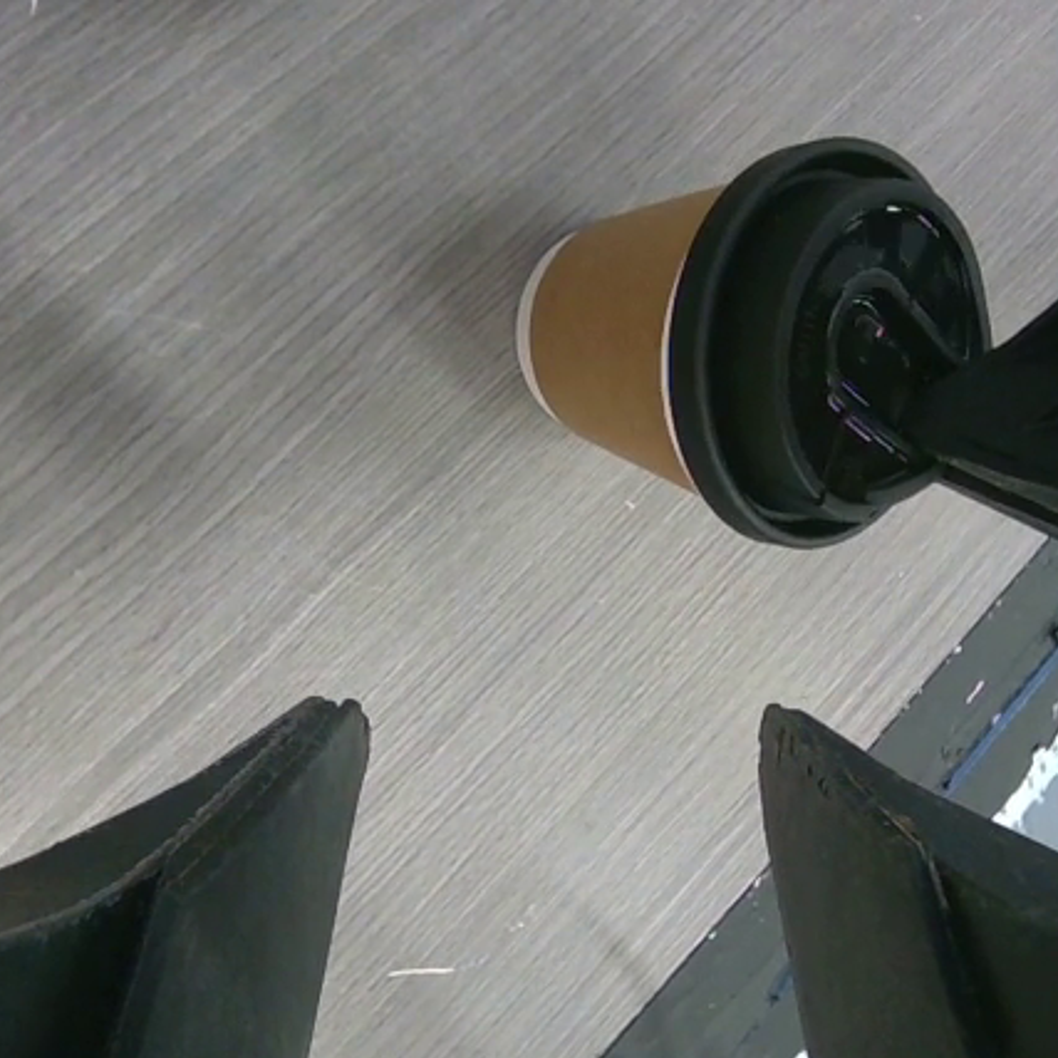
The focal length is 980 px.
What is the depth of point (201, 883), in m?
0.09
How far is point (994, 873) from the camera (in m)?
0.08
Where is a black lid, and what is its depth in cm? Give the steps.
Position in the image: (831, 286)
Endpoints: (740, 530), (898, 158)
Apparent size = √((898 - 740)² + (530 - 158)²) = 404 px
Physical size ≈ 8.7 cm
Depth = focal length · physical size / apparent size = 980 · 8.7 / 404 = 21.1 cm
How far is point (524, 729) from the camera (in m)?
0.32
